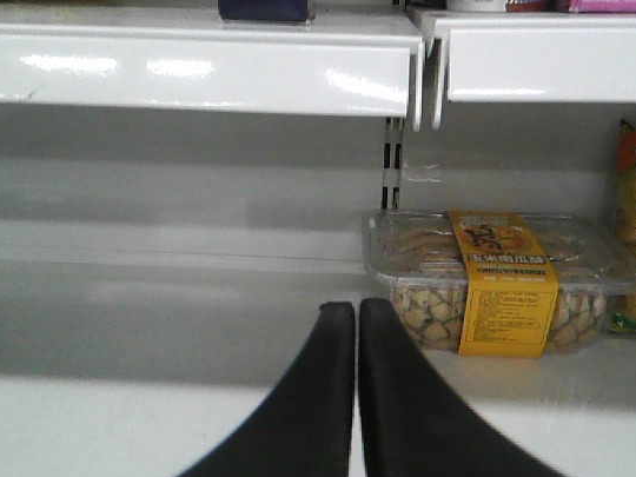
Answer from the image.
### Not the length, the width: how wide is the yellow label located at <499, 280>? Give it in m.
Approx. 0.073 m.

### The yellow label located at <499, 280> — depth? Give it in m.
Approx. 0.483 m.

